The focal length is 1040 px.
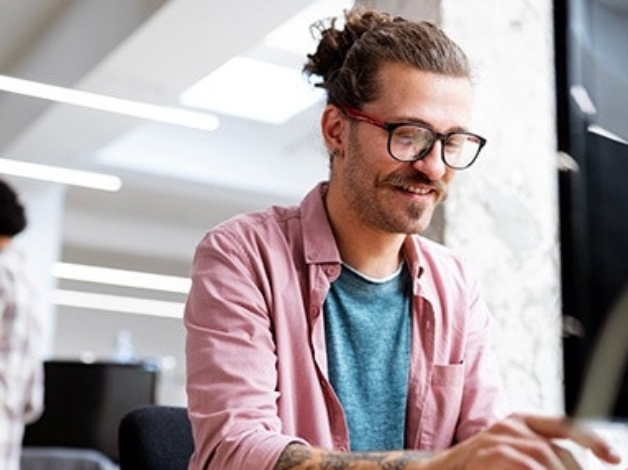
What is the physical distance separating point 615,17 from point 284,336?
0.72 metres

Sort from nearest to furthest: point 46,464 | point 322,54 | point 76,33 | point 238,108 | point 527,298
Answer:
point 322,54
point 527,298
point 46,464
point 76,33
point 238,108

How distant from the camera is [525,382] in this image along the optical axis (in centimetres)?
227

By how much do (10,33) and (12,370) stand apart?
14.5 ft

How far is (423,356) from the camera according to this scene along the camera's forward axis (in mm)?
1398

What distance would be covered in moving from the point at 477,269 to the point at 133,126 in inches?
185

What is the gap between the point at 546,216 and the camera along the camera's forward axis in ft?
7.85

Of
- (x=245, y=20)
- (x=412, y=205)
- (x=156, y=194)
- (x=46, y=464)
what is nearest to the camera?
(x=412, y=205)

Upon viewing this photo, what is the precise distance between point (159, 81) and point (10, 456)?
355cm

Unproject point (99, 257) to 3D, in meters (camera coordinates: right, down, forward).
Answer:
(-2.27, 0.24, 10.92)

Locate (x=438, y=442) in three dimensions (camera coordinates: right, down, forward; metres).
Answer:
(0.16, 0.27, 1.38)

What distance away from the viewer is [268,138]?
8.24 metres

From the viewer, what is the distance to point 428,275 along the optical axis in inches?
57.3

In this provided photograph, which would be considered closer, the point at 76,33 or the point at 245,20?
the point at 245,20

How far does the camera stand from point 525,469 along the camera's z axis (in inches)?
28.1

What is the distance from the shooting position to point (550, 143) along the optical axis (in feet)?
8.10

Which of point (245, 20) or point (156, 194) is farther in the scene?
point (156, 194)

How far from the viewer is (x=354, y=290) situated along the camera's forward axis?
1401mm

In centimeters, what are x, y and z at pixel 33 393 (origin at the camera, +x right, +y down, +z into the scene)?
(-76, 43, 276)

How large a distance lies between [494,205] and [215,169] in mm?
5931

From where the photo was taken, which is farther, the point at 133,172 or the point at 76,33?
the point at 133,172

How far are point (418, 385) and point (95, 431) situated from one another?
2.99 m

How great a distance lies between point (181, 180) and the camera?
798 centimetres
